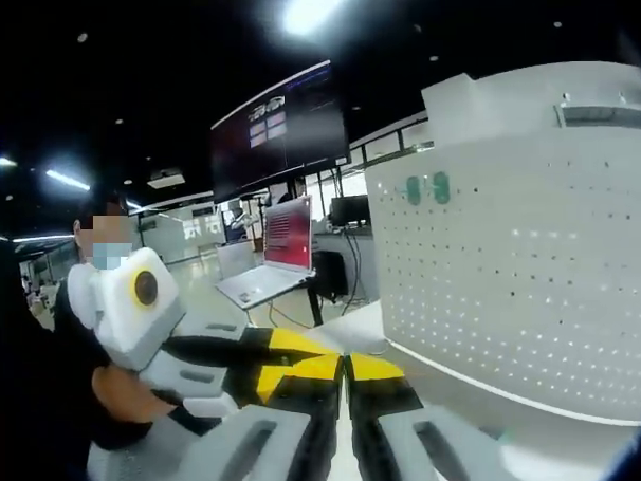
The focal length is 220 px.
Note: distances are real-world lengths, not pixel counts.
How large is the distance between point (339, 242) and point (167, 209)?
16.291ft

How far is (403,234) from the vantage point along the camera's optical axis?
35.1cm

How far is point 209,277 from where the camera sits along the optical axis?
14.951 feet

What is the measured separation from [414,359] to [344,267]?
2346 mm

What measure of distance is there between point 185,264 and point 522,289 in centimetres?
640.0

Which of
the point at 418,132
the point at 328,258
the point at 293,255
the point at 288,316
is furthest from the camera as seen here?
the point at 418,132

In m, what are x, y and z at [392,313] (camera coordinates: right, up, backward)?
(0.144, -0.146, -0.414)

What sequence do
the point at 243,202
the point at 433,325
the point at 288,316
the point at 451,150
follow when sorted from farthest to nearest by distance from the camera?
the point at 243,202, the point at 288,316, the point at 433,325, the point at 451,150

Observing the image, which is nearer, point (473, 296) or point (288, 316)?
point (473, 296)

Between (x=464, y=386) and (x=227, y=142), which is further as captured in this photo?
(x=227, y=142)

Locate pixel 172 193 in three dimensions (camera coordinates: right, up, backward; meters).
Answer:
(-4.034, 1.284, -5.025)

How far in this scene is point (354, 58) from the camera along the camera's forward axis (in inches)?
77.92

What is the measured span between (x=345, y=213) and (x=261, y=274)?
2.177m

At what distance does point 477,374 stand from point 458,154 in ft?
1.099

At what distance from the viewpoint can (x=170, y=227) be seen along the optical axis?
499.3 centimetres

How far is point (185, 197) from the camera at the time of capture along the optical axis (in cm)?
518.0

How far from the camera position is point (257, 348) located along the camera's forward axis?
0.421 ft

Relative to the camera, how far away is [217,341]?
0.132m

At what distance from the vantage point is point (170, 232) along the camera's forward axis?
4994 millimetres

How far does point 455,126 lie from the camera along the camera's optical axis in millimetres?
2071

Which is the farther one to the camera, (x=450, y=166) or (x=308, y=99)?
(x=308, y=99)

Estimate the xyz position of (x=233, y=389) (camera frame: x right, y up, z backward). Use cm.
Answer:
(-5.1, -8.3, -9.8)

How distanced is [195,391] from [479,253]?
1.042ft
